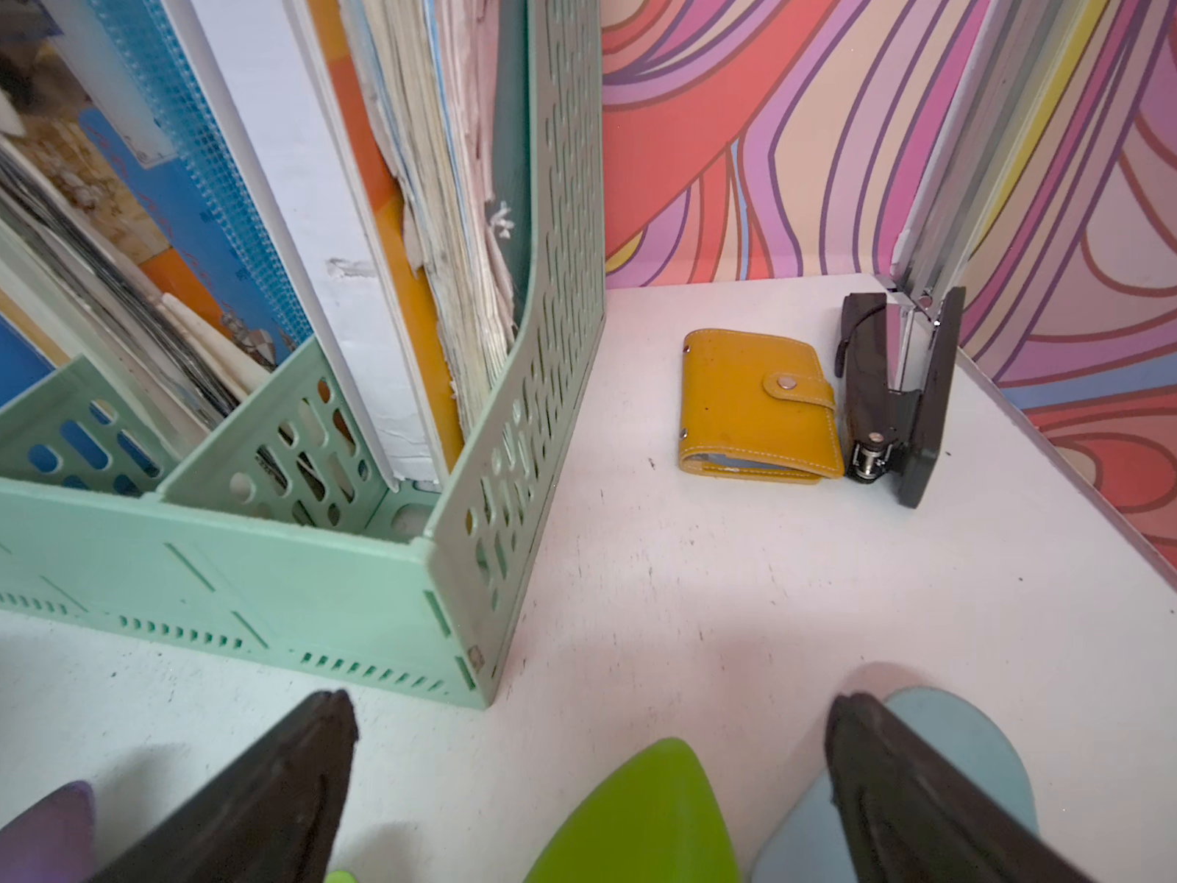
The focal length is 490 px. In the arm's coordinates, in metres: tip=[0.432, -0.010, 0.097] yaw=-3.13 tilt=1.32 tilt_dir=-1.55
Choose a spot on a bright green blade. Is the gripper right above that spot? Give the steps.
Bright green blade: pixel (636, 817)
Spot straight below the gripper: (604, 840)
Offset right in the picture ≈ 0.010 m
Offset up in the picture ≈ 0.005 m
Picture right, in the arm's axes = (cos(yaw), sin(yaw)) = (cos(-3.13), sin(-3.13)) = (-1.000, -0.012)
Picture up, in the arm's axes = (-sin(yaw), cos(yaw)) = (0.012, -1.000)
Move = offset right * picture right + offset up * picture up = 0.010 * (-1.000, -0.012) + 0.005 * (0.012, -1.000) = (-0.010, -0.005) m
Target = tip + move = (0.432, -0.010) + (-0.010, -0.005) = (0.422, -0.015) m
Length of the move = sqrt((-0.010)^2 + (-0.005)^2) = 0.011 m
Lined up (within 0.02 m)? 0.011 < 0.02, so yes
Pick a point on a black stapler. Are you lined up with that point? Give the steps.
Black stapler: pixel (895, 398)
Spot straight below the gripper: (604, 840)
Offset right in the picture ≈ 0.161 m
Offset up in the picture ≈ 0.186 m
Picture right, in the arm's axes = (cos(yaw), sin(yaw)) = (cos(-3.13), sin(-3.13)) = (-1.000, -0.012)
Picture up, in the arm's axes = (-sin(yaw), cos(yaw)) = (0.012, -1.000)
Move = offset right * picture right + offset up * picture up = 0.161 * (-1.000, -0.012) + 0.186 * (0.012, -1.000) = (-0.159, -0.188) m
Target = tip + move = (0.432, -0.010) + (-0.159, -0.188) = (0.273, -0.198) m
Length of the move = sqrt((-0.159)^2 + (-0.188)^2) = 0.246 m
Lined up (within 0.02 m)? 0.246 >= 0.02, so no
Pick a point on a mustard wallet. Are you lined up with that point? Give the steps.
Mustard wallet: pixel (758, 406)
Spot straight below the gripper: (604, 840)
Offset right in the picture ≈ 0.086 m
Offset up in the picture ≈ 0.187 m
Picture right, in the arm's axes = (cos(yaw), sin(yaw)) = (cos(-3.13), sin(-3.13)) = (-1.000, -0.012)
Picture up, in the arm's axes = (-sin(yaw), cos(yaw)) = (0.012, -1.000)
Move = offset right * picture right + offset up * picture up = 0.086 * (-1.000, -0.012) + 0.187 * (0.012, -1.000) = (-0.084, -0.188) m
Target = tip + move = (0.432, -0.010) + (-0.084, -0.188) = (0.348, -0.198) m
Length of the move = sqrt((-0.084)^2 + (-0.188)^2) = 0.206 m
Lined up (within 0.02 m)? 0.206 >= 0.02, so no
